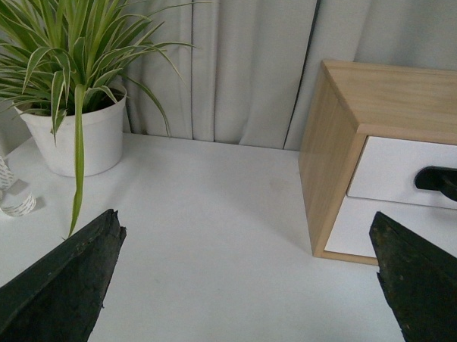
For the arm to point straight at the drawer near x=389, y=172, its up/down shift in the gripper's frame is 101 mm down.
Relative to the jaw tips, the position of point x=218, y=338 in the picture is lower.
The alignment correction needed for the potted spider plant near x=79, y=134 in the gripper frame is 184 mm to the left and 93 mm down.
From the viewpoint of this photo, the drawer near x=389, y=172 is 321 mm away.
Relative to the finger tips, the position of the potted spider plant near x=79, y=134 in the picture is higher.
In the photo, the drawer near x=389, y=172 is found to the right of the gripper.
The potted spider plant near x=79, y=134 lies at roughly 388 mm from the camera.
